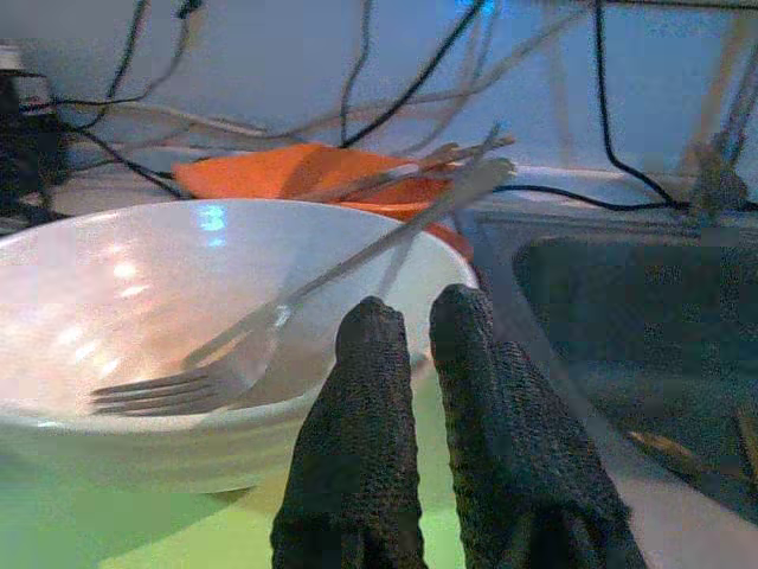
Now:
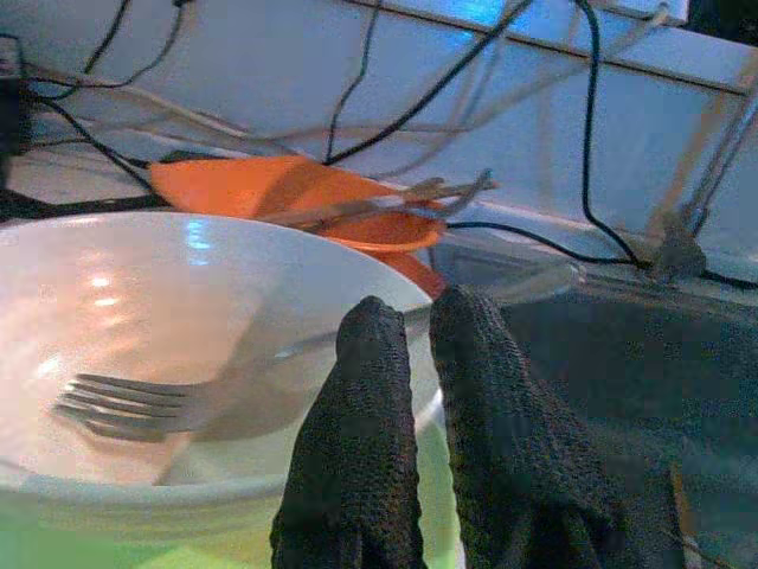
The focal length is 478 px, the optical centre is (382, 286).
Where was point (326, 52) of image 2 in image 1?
[327, 40]
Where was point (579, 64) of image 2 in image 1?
[581, 6]
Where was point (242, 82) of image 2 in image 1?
[252, 83]
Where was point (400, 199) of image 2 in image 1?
[417, 167]
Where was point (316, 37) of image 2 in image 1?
[316, 27]
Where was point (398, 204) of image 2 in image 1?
[415, 171]
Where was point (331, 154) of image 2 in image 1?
[345, 139]
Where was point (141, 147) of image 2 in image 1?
[168, 161]
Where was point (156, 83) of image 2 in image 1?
[174, 98]
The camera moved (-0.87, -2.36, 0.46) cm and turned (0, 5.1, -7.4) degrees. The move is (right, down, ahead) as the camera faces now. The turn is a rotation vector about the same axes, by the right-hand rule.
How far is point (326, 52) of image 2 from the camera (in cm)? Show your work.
Match in image 1: (327, 40)
Lens distortion: small
Without the rotation = (327, 40) rotated by (0, -5.1, 7.4) degrees = (316, 29)
Parallax in y = 29 - 52 = -23 px
Pixels from centre = 29 - 286 = -257 px
Depth = (focal length * move down - pixels from centre * move ahead) / parallax = (478 * (-2.36) - (-257) * 0.46) / (-23) = (-1128.08 - (-118.22)) / (-23) = -1009.86 / (-23) = 43.9 cm
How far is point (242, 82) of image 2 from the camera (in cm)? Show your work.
Match in image 1: (252, 83)
Lens distortion: small
Without the rotation = (252, 83) rotated by (0, -5.1, 7.4) degrees = (234, 59)
Parallax in y = 59 - 82 = -23 px
Pixels from centre = 59 - 286 = -227 px
Depth = (focal length * move down - pixels from centre * move ahead) / parallax = (478 * (-2.36) - (-227) * 0.46) / (-23) = (-1128.08 - (-104.42)) / (-23) = -1023.66 / (-23) = 44.5 cm
